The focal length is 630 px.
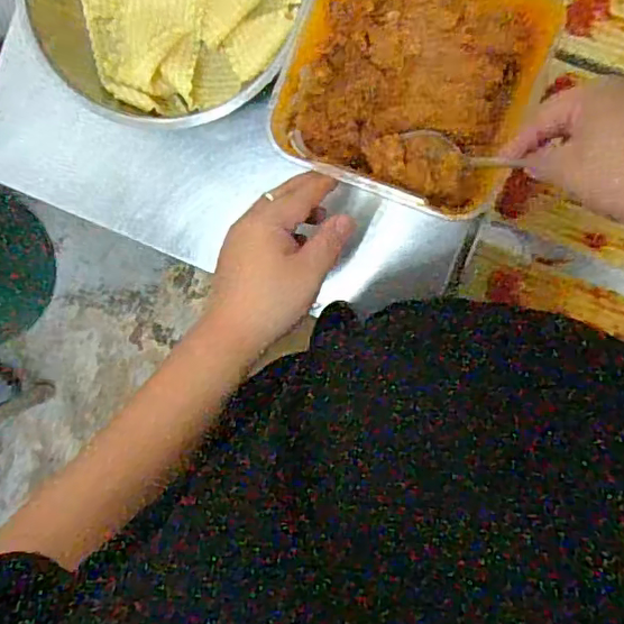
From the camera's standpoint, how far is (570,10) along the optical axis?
0.56m

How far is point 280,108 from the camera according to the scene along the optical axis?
46.1 centimetres

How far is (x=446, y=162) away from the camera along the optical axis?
1.467 ft

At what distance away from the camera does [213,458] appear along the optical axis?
1.290ft

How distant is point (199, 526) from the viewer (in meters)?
0.38

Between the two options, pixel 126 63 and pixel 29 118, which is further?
pixel 29 118

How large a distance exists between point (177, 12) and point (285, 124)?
0.20 metres

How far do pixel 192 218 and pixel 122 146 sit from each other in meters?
0.10

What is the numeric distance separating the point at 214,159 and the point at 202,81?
0.293 feet

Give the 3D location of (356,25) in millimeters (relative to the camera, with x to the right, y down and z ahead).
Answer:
(35, -226, 477)

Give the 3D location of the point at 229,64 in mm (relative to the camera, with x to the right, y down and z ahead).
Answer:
(-79, -236, 579)

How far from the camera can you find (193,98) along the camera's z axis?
0.58 m

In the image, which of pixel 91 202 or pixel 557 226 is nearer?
pixel 557 226

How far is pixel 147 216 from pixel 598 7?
484mm

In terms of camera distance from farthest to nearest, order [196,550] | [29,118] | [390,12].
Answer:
[29,118], [390,12], [196,550]

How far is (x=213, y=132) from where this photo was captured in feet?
2.08

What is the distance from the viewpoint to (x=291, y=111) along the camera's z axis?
48.0cm

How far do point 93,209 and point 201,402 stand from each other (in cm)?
35.0

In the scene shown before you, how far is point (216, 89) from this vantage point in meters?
0.58

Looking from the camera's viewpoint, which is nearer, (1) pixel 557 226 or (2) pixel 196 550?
(2) pixel 196 550

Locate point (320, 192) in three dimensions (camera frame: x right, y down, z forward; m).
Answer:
(0.006, -0.091, 0.466)

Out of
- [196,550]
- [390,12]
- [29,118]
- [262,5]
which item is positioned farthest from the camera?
[29,118]

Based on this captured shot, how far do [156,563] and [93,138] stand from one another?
46.3 centimetres
